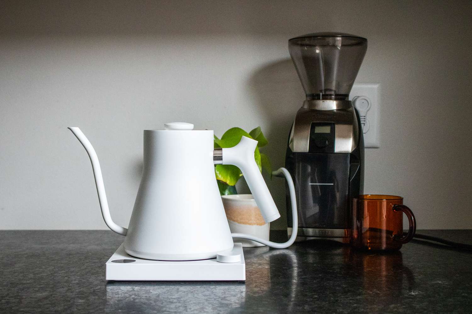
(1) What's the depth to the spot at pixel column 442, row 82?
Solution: about 128.7 cm
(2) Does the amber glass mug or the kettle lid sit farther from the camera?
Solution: the amber glass mug
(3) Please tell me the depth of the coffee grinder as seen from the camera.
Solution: about 113.4 cm
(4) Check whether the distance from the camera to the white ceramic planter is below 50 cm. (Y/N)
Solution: N
